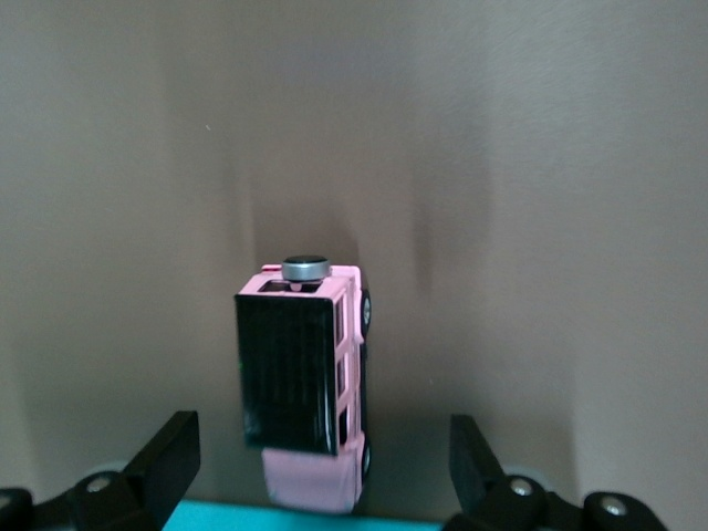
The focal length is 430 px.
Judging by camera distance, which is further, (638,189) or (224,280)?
(224,280)

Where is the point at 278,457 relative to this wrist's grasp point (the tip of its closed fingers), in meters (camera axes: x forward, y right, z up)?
(0.019, -0.023, -0.022)

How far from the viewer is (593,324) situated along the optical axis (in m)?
0.192

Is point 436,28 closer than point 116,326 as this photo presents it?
Yes

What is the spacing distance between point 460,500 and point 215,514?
16.7 cm

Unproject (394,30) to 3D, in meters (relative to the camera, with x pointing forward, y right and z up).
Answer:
(0.187, 0.017, 0.104)

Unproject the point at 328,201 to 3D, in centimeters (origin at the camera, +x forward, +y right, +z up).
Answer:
(20.6, -1.4, 3.1)

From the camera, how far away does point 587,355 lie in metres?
0.195

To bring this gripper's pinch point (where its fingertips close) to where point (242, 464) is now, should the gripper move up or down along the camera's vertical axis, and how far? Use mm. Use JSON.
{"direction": "down", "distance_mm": 51}

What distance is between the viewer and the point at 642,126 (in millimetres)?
175

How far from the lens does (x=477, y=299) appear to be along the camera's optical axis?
0.200 meters

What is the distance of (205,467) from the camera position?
0.802ft

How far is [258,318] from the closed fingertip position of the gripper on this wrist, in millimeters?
48

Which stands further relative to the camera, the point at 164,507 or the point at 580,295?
the point at 580,295

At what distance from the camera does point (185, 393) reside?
9.46 inches

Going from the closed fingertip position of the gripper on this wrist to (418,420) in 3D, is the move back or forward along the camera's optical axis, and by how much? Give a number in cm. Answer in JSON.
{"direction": "forward", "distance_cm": 5.1}

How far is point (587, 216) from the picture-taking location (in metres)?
0.185

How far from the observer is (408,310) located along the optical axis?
0.207 meters

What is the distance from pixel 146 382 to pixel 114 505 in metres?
0.161

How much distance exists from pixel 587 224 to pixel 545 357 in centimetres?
6.4

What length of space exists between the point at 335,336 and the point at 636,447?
0.154m

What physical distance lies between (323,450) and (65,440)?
196mm

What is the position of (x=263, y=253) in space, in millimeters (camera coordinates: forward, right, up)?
(217, -47, 7)

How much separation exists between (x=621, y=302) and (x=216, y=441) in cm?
22.0

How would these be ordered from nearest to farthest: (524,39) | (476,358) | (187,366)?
(524,39)
(476,358)
(187,366)

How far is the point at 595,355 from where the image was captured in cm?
19.4

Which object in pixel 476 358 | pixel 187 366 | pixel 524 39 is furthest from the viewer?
pixel 187 366
